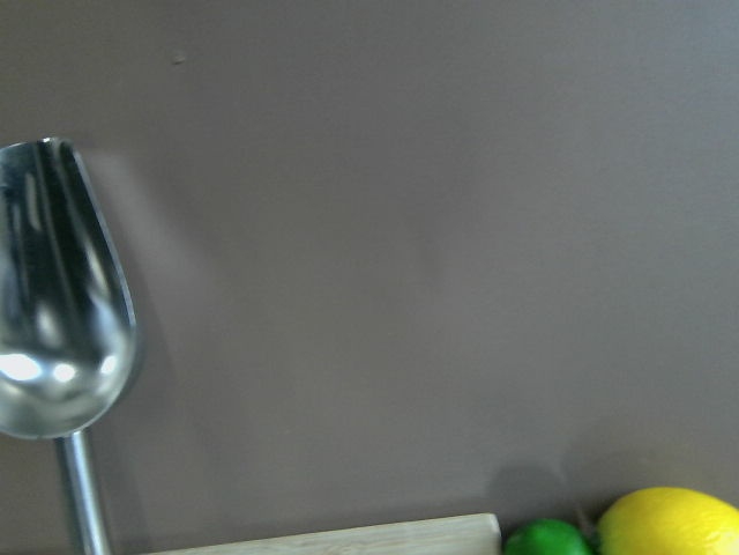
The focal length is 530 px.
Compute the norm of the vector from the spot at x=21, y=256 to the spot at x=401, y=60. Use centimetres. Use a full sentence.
Taking depth into account, the spot at x=21, y=256 and the spot at x=401, y=60 are 22.3 cm apart.

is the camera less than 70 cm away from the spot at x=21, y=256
Yes.

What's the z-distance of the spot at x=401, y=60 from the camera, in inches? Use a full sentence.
The spot at x=401, y=60 sits 10.4 in from the camera.

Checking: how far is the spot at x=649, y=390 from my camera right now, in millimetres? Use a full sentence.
From where the picture was taken, the spot at x=649, y=390 is about 291 mm away.

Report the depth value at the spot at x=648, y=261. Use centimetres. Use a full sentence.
The z-distance from the camera to the spot at x=648, y=261 is 27.8 cm.

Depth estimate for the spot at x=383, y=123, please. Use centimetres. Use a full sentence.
The spot at x=383, y=123 has a depth from the camera of 27.0 cm.

